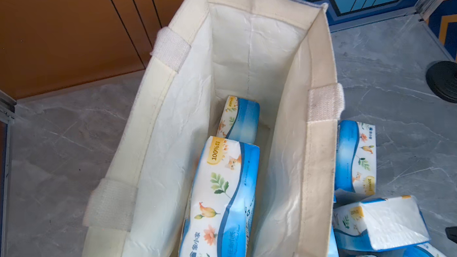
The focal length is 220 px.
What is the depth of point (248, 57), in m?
0.33
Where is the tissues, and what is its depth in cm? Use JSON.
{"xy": [220, 204], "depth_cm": 23.1}
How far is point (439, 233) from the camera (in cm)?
44.9
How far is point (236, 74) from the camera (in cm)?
37.3
